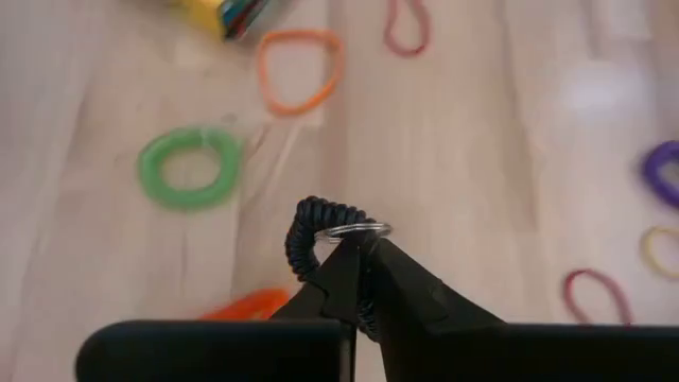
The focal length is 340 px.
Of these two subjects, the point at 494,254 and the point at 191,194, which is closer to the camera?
the point at 191,194

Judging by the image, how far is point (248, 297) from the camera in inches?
7.04

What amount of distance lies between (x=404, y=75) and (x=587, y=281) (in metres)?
0.174

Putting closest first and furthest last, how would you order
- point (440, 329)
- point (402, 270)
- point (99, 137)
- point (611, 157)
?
point (440, 329), point (402, 270), point (99, 137), point (611, 157)

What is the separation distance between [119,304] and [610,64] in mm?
370

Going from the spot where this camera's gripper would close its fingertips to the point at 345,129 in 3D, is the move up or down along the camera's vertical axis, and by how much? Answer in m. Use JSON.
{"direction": "up", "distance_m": 0.057}

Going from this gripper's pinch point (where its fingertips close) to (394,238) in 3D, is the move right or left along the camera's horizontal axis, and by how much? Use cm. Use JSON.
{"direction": "right", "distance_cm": 2.3}

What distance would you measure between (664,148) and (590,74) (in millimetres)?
72

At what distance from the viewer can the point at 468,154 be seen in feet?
0.731

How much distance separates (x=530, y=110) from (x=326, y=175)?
0.510 feet

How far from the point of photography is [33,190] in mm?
176

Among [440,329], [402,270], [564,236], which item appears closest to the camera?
[440,329]

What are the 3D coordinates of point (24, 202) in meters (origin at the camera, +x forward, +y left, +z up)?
(0.174, 0.160, -0.005)

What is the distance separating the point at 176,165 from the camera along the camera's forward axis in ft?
0.624

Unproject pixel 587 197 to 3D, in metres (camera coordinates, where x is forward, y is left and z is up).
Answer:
(0.228, -0.168, -0.003)

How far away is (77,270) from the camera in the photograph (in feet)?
0.558

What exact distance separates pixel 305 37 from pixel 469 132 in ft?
0.413

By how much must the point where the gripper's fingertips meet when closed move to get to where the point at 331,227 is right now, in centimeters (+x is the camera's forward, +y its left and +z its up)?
(0.2, 1.2, 0.7)

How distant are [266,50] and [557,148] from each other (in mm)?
207

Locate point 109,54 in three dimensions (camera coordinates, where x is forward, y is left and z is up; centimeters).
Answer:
(20.3, 13.5, 8.2)

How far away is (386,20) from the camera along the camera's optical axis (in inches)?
9.53

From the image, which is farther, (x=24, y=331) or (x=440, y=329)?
(x=24, y=331)

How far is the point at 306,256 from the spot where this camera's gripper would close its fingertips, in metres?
0.022

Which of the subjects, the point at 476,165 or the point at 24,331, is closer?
the point at 24,331

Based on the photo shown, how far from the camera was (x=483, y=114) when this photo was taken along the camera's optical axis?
0.233m

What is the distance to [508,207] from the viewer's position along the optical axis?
8.54 inches

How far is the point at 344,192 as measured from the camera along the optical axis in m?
0.203
